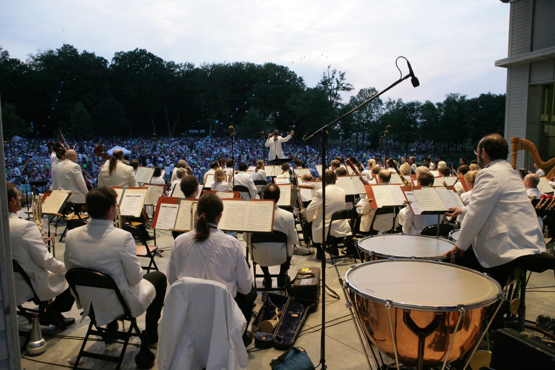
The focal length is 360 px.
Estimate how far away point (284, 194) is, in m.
6.457
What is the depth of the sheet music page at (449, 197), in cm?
440.6
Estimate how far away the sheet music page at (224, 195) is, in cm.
557.8
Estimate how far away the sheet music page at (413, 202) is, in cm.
457.0
